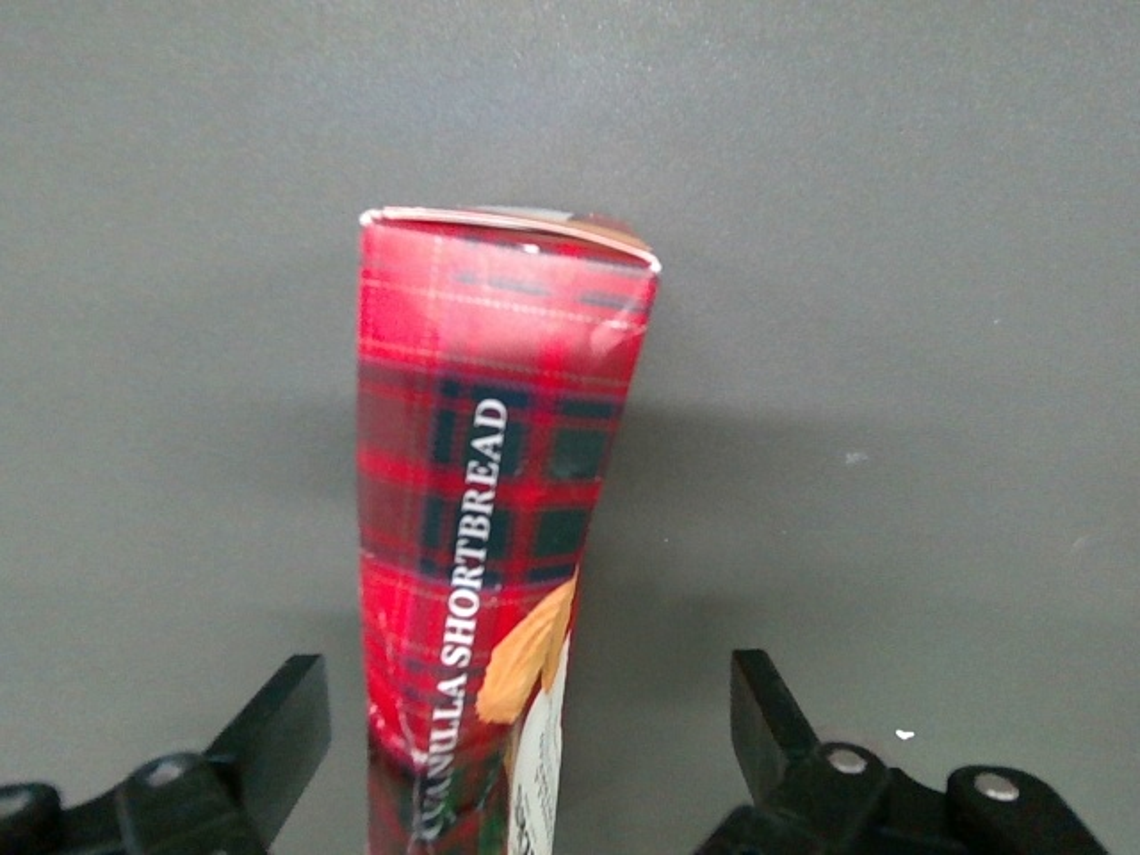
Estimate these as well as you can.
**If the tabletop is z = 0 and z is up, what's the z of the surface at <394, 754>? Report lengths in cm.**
10.3 centimeters

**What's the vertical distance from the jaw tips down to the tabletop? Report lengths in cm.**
6.2 centimeters

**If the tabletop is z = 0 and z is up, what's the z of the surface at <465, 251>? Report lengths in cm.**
10.4 centimeters

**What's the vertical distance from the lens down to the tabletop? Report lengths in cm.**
20.2 centimeters

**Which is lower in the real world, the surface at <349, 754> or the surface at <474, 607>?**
the surface at <349, 754>

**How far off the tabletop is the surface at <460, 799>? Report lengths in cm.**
10.6 centimeters

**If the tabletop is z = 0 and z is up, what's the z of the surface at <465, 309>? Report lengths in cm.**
10.5 centimeters

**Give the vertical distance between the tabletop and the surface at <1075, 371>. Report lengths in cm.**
0.0 centimeters

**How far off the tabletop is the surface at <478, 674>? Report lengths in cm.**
10.6 centimeters

